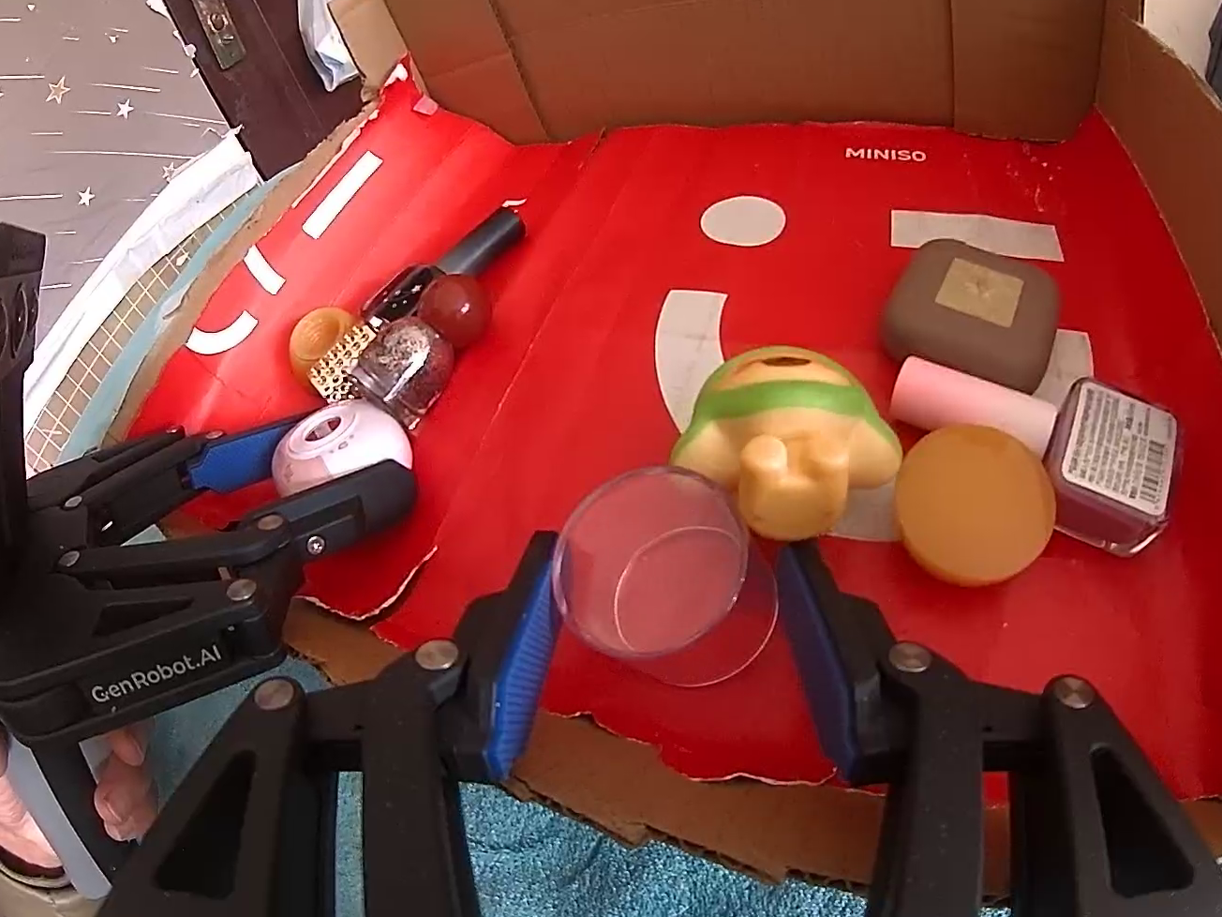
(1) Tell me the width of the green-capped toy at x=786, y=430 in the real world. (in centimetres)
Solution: approximately 3.9cm
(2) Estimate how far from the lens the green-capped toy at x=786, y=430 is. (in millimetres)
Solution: approximately 115mm
